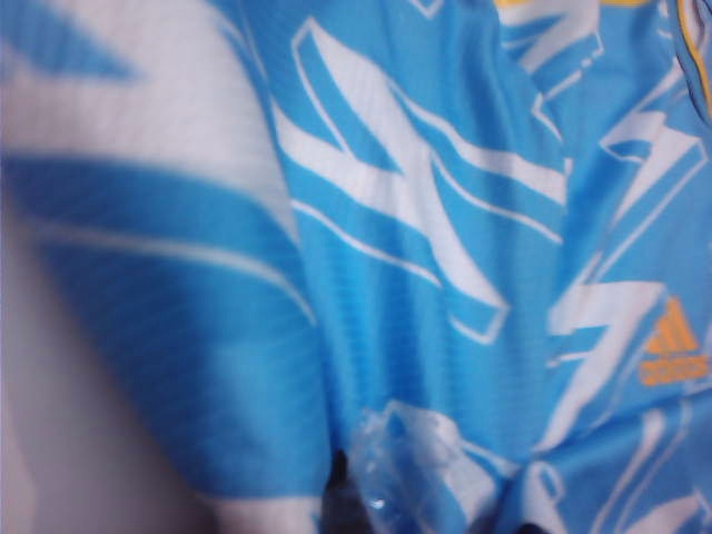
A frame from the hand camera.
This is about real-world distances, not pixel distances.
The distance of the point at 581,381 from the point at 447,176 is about 82 millimetres.
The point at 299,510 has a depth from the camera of 82 millimetres.
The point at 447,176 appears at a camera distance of 147 millimetres.
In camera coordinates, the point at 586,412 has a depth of 166 millimetres.
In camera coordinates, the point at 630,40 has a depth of 228 millimetres.
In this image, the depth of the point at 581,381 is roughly 167 millimetres.
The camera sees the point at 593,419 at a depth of 167 millimetres.
